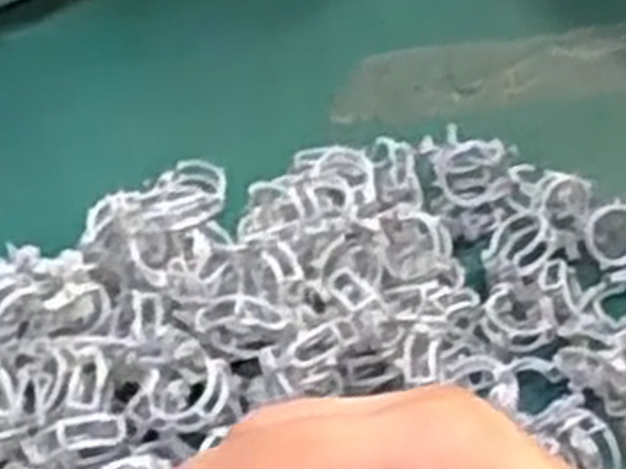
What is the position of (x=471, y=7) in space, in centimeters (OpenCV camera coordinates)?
(7.8, -11.1, 60.3)

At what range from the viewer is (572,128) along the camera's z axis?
0.53 meters

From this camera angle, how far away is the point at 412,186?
0.47 m

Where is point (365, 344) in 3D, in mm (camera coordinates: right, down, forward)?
(17, 35, 386)

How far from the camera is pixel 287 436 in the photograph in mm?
251

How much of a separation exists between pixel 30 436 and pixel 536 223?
202mm

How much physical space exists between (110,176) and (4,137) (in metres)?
0.05

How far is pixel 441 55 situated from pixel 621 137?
0.290 ft

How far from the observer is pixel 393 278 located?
0.43 m

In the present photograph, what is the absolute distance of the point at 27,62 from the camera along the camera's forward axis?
1.861 ft

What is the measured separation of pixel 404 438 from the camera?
9.64 inches

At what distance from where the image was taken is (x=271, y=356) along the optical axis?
0.37m

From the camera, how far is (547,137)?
52.4cm

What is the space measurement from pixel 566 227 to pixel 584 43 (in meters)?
0.12

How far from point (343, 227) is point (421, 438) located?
6.76 inches

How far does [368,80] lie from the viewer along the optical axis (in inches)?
21.19

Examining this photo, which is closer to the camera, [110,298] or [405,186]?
[110,298]

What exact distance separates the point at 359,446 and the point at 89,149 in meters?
0.33

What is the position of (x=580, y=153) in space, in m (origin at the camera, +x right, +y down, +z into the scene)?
(0.114, -0.035, 0.520)
